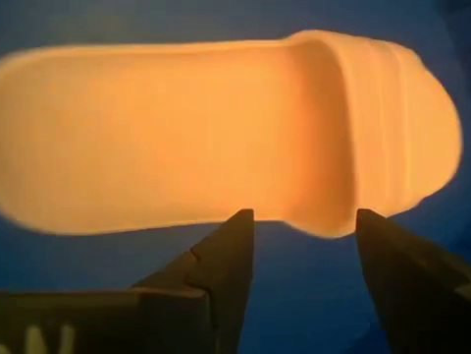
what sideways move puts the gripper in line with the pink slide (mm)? left: 45
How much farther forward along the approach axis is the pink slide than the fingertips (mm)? 67
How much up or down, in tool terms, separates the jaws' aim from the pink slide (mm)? up: 16
